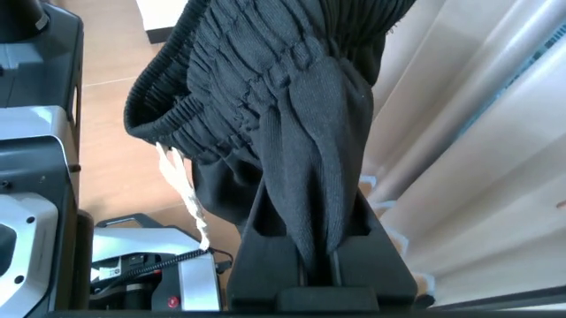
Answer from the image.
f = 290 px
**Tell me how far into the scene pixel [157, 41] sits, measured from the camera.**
1.693 m

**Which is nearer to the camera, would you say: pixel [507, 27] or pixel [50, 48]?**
pixel [50, 48]

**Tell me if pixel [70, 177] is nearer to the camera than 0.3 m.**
no

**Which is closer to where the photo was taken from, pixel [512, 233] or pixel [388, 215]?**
pixel [512, 233]

